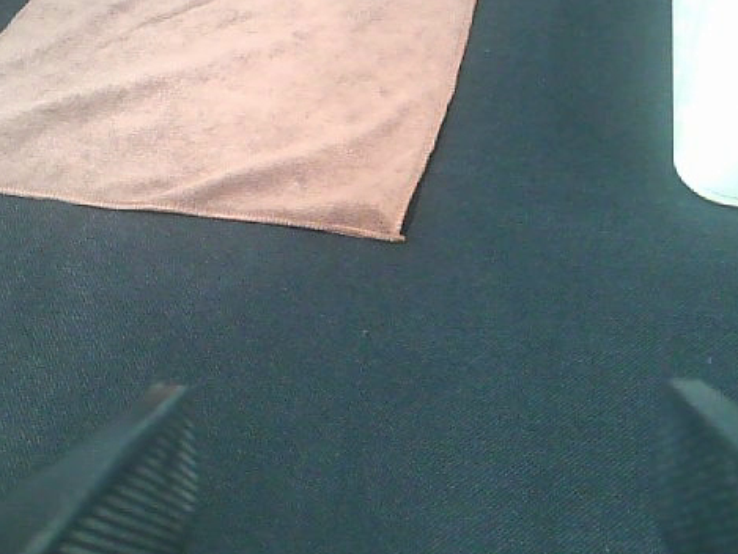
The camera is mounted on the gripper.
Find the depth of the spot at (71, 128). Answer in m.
0.533 meters.
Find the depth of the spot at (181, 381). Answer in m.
0.410 meters.
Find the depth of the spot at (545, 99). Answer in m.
0.522 meters.
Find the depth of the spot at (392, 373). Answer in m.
0.403 meters.
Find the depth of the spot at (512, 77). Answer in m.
0.538 meters.
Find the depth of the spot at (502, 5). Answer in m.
0.591 meters.
